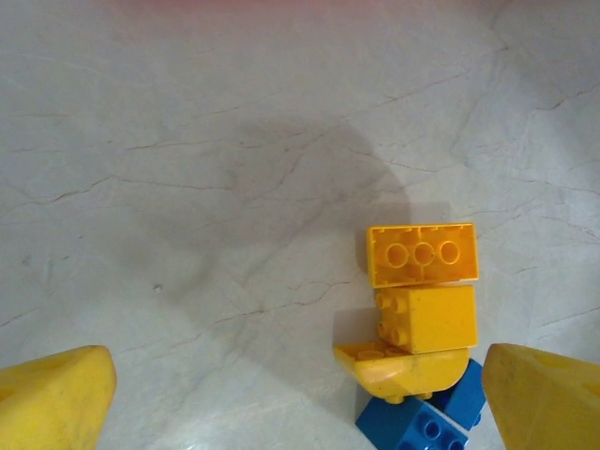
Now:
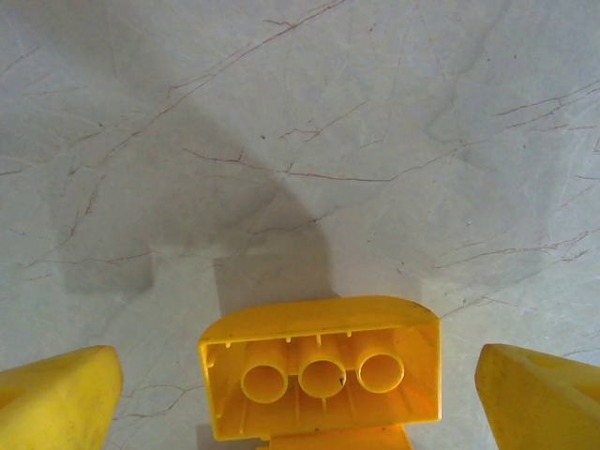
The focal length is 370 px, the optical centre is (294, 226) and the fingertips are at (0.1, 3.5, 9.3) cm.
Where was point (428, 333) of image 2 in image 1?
[469, 231]
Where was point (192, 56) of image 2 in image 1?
[351, 104]
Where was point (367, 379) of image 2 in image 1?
[443, 255]
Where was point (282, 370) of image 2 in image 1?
[405, 248]
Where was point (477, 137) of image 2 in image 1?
[470, 156]
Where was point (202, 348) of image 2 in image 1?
[370, 231]
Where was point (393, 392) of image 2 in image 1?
[455, 264]
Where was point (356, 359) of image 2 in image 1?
[438, 244]
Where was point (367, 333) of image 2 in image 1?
[443, 228]
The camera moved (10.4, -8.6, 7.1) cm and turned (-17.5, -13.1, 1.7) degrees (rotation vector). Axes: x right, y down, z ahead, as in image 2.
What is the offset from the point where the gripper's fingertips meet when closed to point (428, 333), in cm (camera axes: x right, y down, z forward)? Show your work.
In image 1: (469, 231)
Lens distortion: small
Without the rotation = (469, 231) rotated by (17.5, 13.1, -1.7) degrees = (599, 98)
Shift in y = 98 - 333 = -235 px
Pixels from centre = 98 - 226 = -128 px
Depth = (focal length · move down - pixels from centre · move ahead) / shift = (370 · (-8.6) - (-128) · 7.1) / (-235) = (-3182 - (-908.8)) / (-235) = -2273.2 / (-235) = 9.7 cm
Right of the camera = (x - centre x) · depth / focal length = (428 - 294) · 9.7 / 370 = 3.5 cm
Down from the camera = (y - centre y) · depth / focal length = (333 - 226) · 9.7 / 370 = 2.8 cm
Offset = (right, down, depth) - fingertips = (3.5, 2.8, 9.7) - (0.1, 3.5, 9.3) = (3.4, -0.7, 0.4) cm
Would the fingertips close on that exact spot? maybe
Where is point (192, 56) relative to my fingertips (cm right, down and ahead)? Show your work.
In image 1: (351, 104)
Lens distortion: small
Without the rotation = (351, 104) rotated by (17.5, 13.1, -1.7) degrees = (456, -60)
Shift in x = 456 - 192 = 264 px
Pixels from centre = 456 - 294 = 162 px
Depth = (focal length · move right - pixels from centre · move ahead) / shift = (370 · 10.4 - 162 · 7.1) / 264 = (3848 - 1150.2) / 264 = 2697.8 / 264 = 10.2 cm
Right of the camera = (x - centre x) · depth / focal length = (192 - 294) · 10.2 / 370 = -2.8 cm
Down from the camera = (y - centre y) · depth / focal length = (56 - 226) · 10.2 / 370 = -4.7 cm
Offset = (right, down, depth) - fingertips = (-2.8, -4.7, 10.2) - (0.1, 3.5, 9.3) = (-2.9, -8.2, 0.9) cm
Would the fingertips close on that exact spot? no
